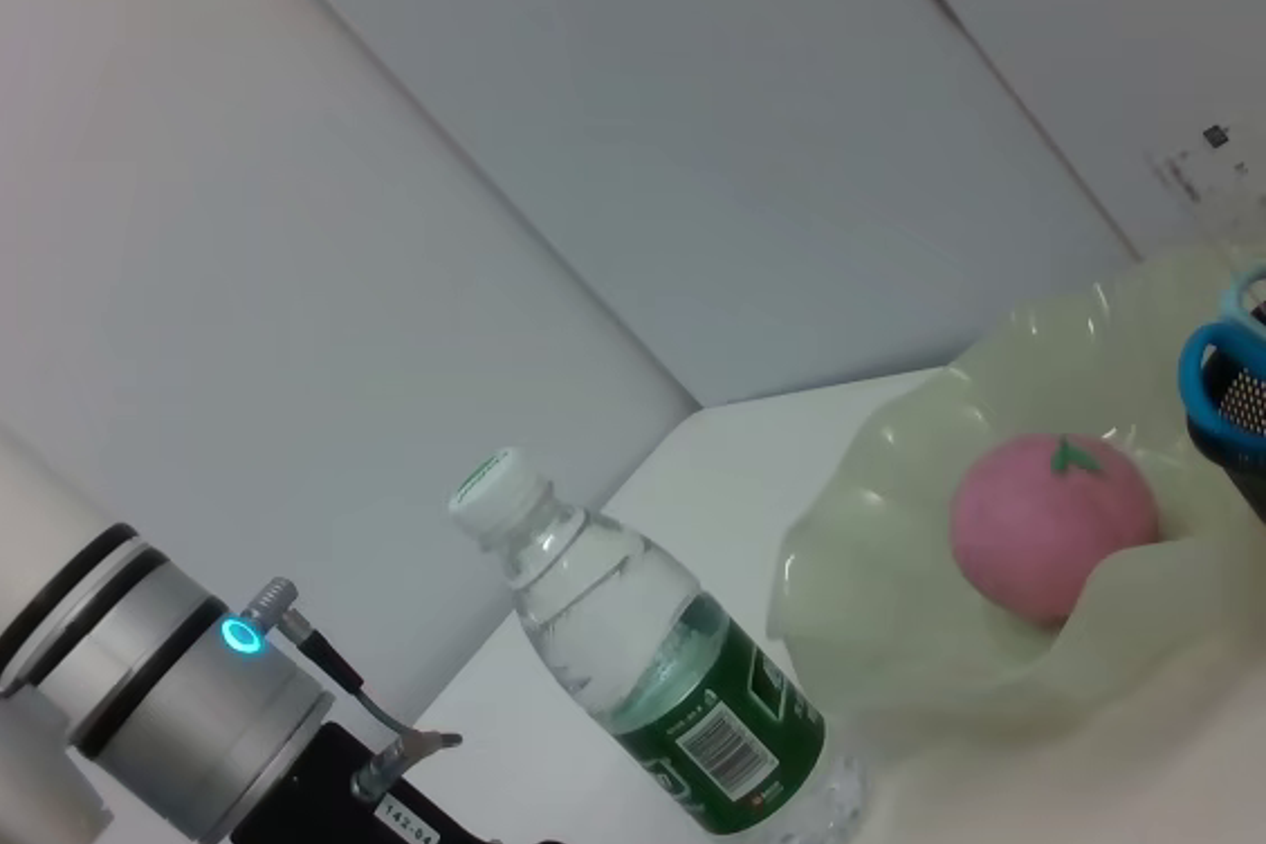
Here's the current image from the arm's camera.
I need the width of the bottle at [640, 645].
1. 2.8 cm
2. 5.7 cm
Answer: 2
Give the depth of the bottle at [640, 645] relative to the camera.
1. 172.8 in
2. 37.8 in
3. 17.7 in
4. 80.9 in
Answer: 3
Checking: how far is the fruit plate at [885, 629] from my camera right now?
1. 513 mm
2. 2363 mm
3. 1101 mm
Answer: 1
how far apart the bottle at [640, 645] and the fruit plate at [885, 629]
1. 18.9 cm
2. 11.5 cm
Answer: 2
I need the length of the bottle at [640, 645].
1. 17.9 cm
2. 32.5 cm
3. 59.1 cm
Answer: 1
